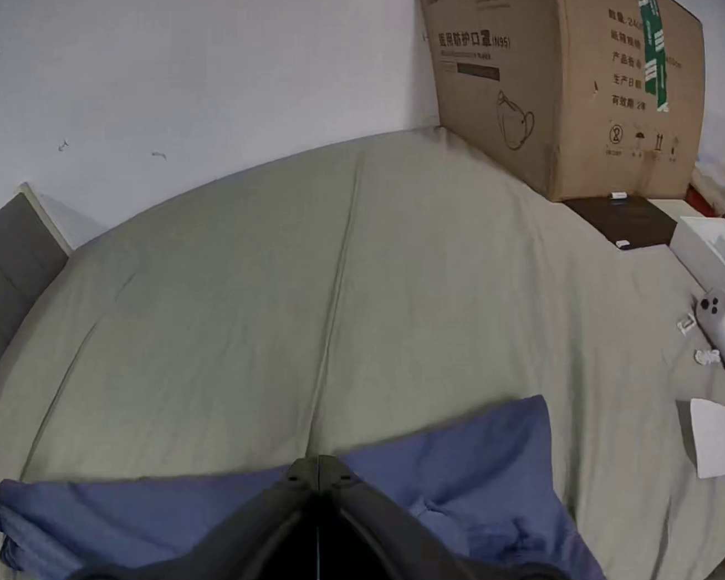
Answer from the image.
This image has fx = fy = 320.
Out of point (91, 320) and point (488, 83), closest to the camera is point (91, 320).
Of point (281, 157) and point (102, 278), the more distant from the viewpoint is point (281, 157).
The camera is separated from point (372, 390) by 29.5 centimeters.
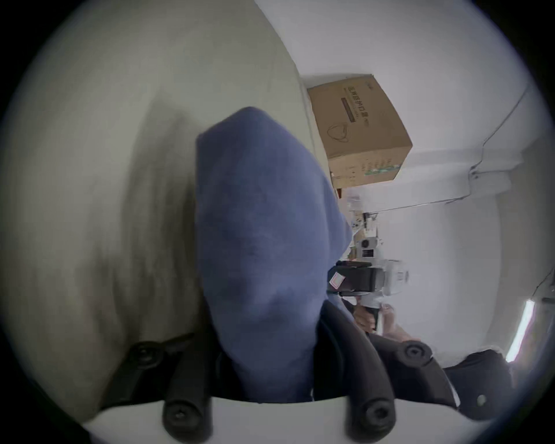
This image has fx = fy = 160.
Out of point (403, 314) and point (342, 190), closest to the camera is point (342, 190).
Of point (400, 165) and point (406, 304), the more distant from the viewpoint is point (406, 304).
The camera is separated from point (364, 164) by 82.7 centimeters.
